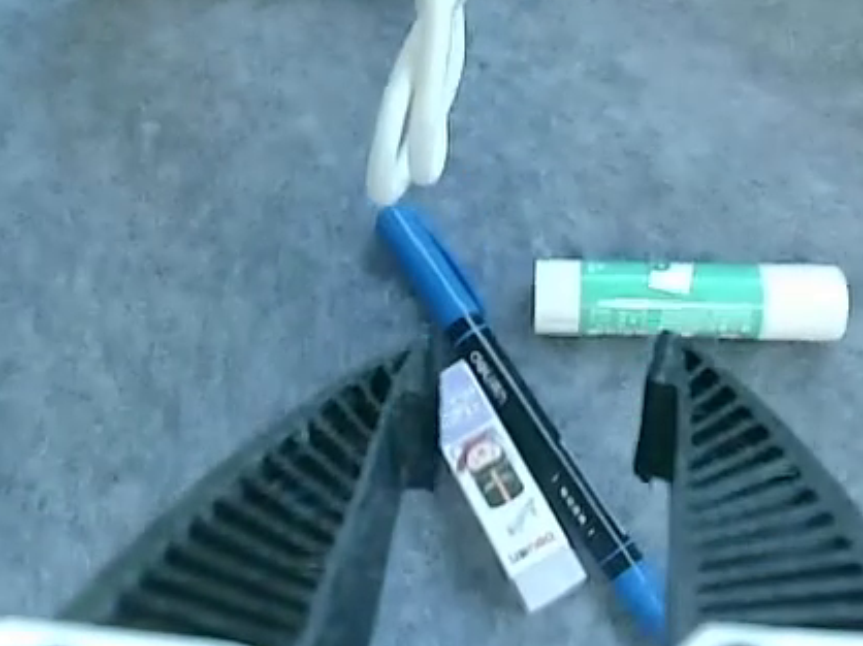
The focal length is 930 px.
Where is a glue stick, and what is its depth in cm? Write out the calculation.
Pixel: (690, 300)
Edge pixels: (533, 296), (849, 304)
Span in the image = sqrt((849 - 533)^2 + (304 - 296)^2) = 316 px
Actual span ≈ 8.2 cm
Depth = focal length * actual span / span in the image = 930 * 8.2 / 316 = 24.1 cm
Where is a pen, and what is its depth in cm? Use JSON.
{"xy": [515, 417], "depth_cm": 23.8}
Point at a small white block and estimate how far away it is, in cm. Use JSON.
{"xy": [498, 492], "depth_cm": 22.3}
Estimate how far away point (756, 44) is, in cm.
30.2
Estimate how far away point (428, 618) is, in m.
0.23
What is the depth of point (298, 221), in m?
0.28
